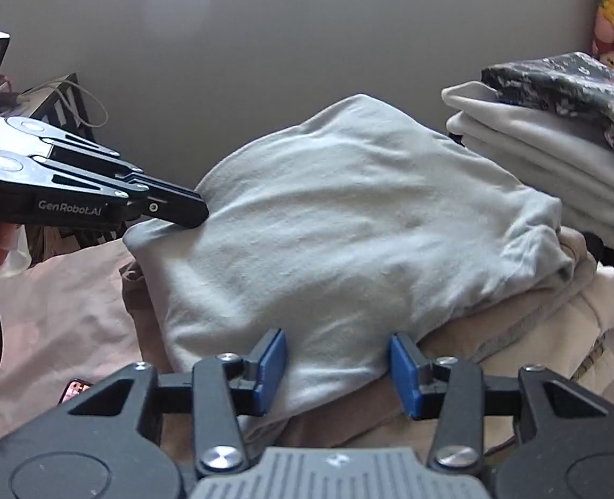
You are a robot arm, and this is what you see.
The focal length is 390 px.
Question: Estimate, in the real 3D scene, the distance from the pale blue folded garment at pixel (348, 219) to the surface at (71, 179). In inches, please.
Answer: 4.8

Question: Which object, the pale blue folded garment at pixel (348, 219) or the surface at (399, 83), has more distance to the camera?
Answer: surface at (399, 83)

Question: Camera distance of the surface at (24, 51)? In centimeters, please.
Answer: 84.1

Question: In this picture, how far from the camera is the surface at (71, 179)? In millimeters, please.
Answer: 146

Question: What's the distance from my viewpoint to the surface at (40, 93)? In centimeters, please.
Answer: 80.4

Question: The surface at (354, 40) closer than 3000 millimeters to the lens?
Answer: yes

